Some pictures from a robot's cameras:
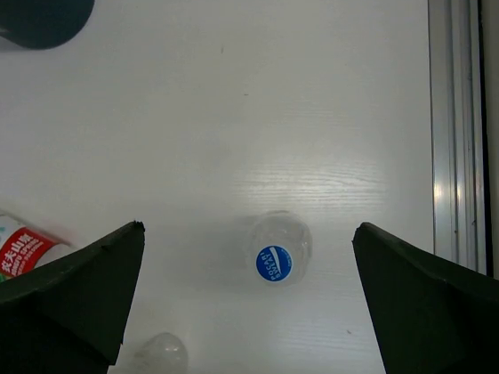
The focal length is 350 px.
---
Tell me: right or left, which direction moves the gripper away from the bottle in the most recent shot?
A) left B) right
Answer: B) right
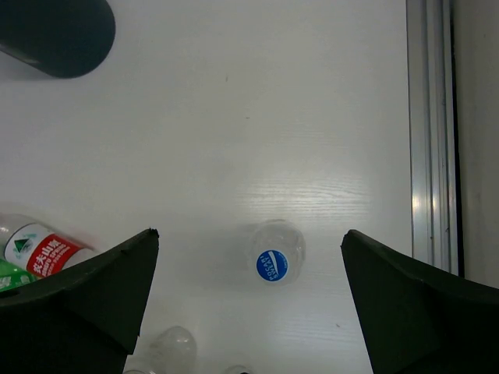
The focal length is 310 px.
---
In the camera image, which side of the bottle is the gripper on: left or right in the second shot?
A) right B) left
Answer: A) right
